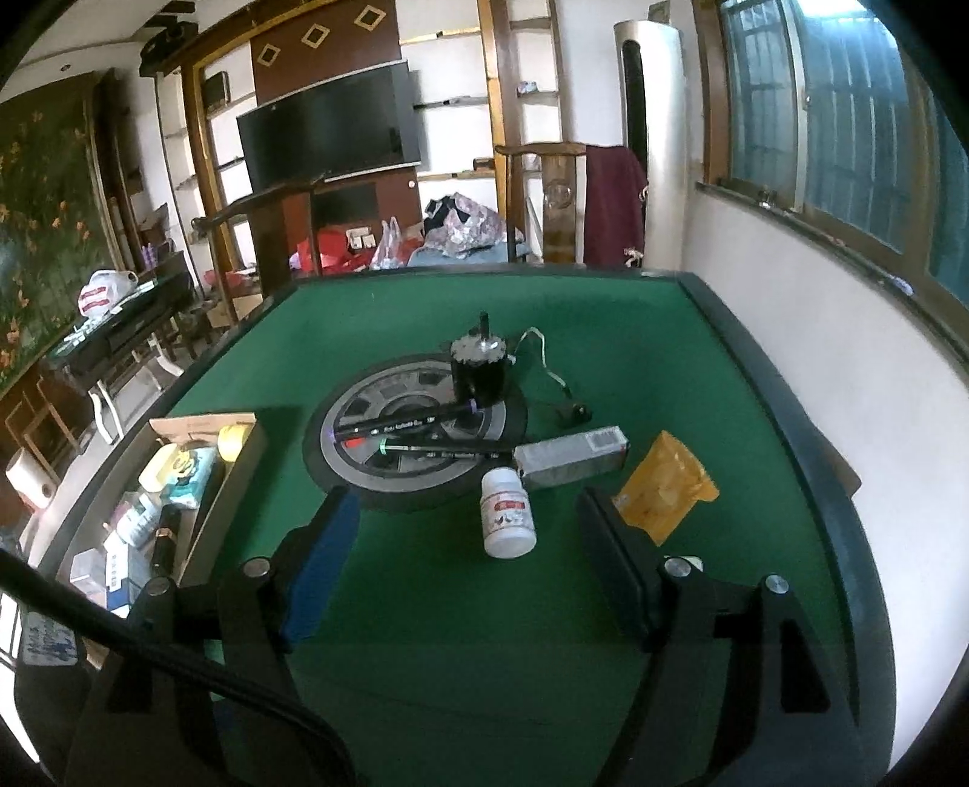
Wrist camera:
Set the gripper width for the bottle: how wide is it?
About 1.3 inches.

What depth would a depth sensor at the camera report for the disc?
About 12.1 inches.

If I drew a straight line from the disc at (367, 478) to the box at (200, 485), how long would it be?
About 6.9 inches.

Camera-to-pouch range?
About 8.1 inches.

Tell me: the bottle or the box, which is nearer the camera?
The bottle.

